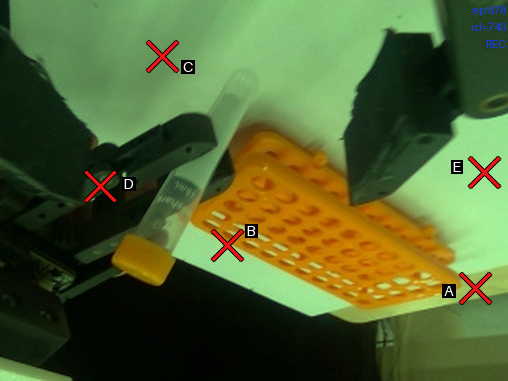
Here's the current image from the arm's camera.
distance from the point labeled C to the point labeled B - 0.265 m.
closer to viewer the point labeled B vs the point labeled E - The point labeled E.
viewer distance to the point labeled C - 0.246 m.
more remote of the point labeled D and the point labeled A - The point labeled A.
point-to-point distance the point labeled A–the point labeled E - 0.258 m.
